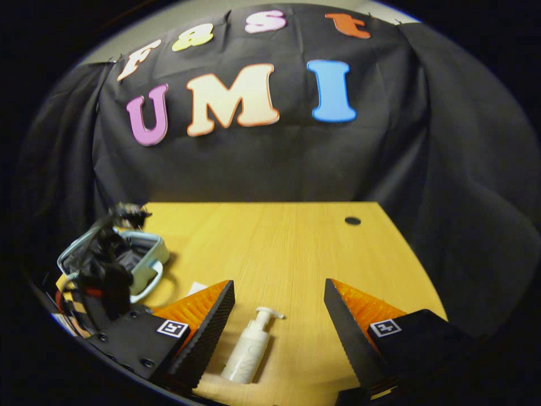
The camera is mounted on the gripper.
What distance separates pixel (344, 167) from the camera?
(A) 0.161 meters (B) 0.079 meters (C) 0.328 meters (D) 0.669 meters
D

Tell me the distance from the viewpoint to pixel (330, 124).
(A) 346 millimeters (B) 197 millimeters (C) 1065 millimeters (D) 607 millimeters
D

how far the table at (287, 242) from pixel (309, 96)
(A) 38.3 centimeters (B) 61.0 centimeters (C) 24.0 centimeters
B

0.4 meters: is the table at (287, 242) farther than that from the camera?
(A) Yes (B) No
A

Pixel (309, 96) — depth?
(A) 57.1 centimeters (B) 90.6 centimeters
A

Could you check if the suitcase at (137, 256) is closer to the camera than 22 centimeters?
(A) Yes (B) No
B

